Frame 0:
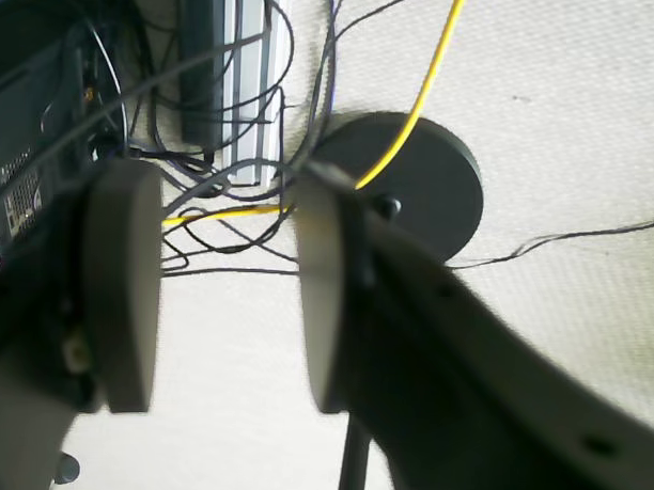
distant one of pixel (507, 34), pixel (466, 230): Pixel (466, 230).
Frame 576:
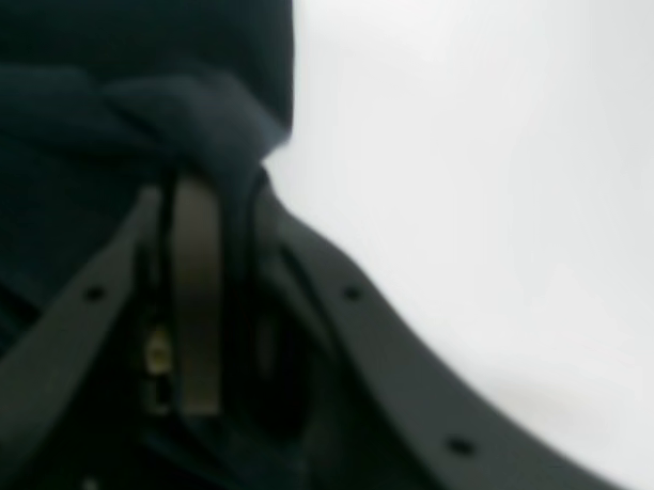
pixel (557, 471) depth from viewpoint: 5.9 cm.
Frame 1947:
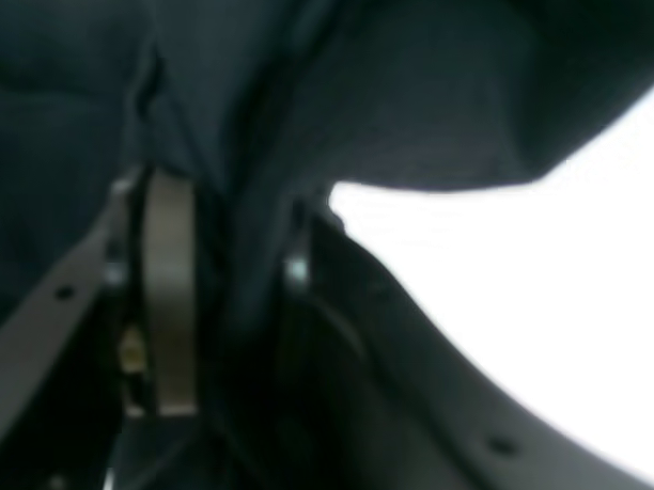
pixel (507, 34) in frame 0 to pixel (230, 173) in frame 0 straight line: 31.2 cm.
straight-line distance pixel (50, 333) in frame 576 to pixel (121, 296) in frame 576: 1.2 cm.
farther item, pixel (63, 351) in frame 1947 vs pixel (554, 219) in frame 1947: Pixel (554, 219) in frame 1947.
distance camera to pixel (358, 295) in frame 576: 8.6 cm.
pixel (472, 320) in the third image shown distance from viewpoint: 23.0 cm.
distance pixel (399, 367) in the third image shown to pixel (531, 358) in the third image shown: 17.3 cm.
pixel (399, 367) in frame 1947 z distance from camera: 7.2 cm.
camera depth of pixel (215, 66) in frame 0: 58.4 cm.
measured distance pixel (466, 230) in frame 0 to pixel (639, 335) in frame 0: 26.7 cm.
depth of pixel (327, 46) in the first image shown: 60.5 cm.
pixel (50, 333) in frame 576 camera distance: 7.1 cm.
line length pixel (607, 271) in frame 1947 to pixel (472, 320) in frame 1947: 5.1 cm.
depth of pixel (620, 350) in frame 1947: 23.1 cm.
